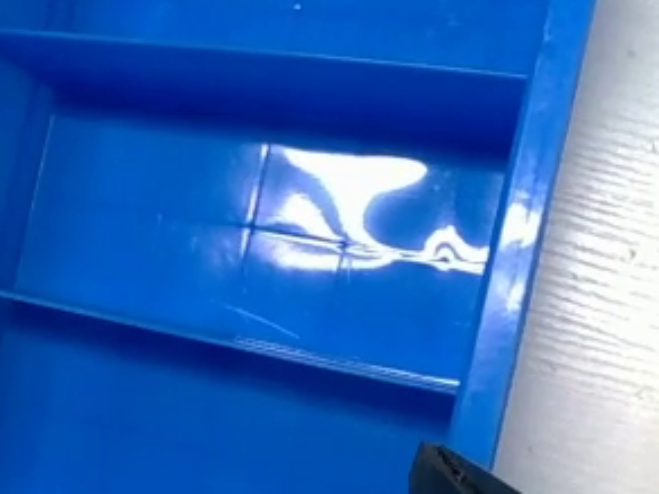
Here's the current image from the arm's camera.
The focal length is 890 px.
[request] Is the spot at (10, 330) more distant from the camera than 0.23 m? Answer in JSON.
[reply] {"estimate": true}
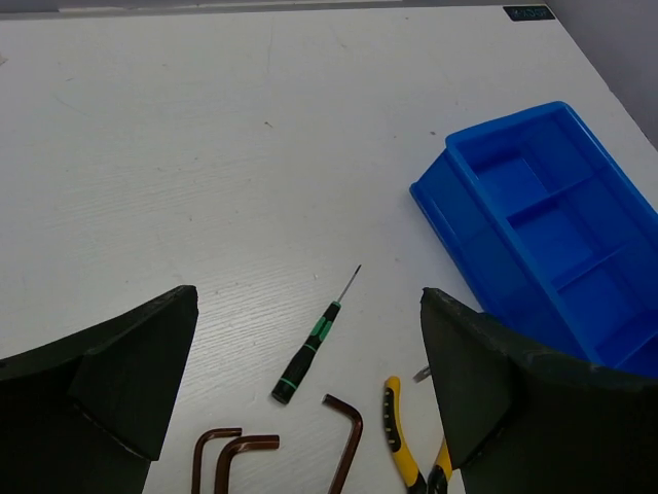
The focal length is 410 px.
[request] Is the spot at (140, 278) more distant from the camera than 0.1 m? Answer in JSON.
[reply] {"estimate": true}
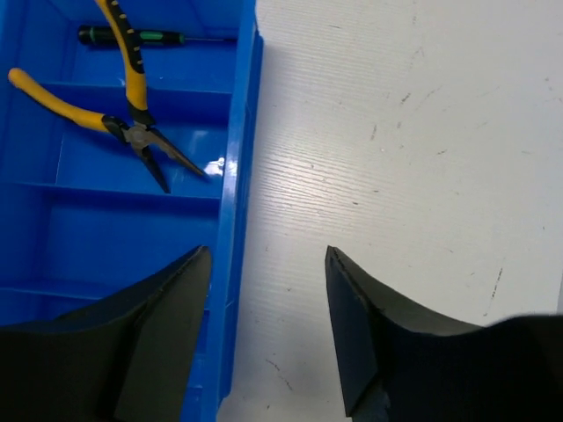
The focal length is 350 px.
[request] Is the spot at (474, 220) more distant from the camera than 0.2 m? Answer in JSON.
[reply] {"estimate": true}
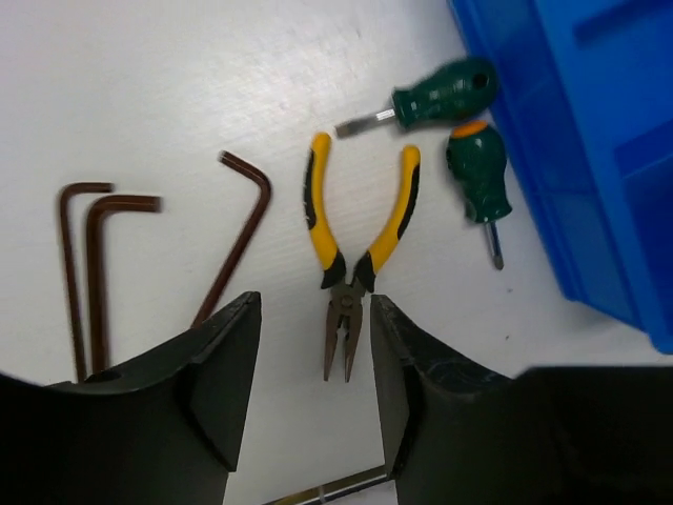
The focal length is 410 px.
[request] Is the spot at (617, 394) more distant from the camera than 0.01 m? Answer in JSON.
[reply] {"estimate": true}
